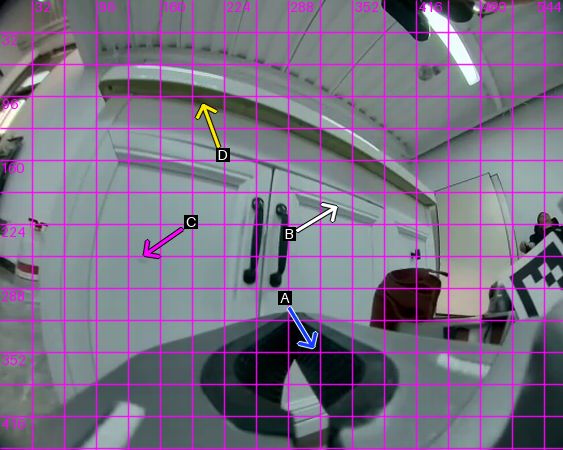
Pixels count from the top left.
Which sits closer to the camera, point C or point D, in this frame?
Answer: point C
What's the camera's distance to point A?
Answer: 80 mm
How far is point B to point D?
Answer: 311 mm
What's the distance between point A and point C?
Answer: 219 mm
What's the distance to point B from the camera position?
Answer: 300 mm
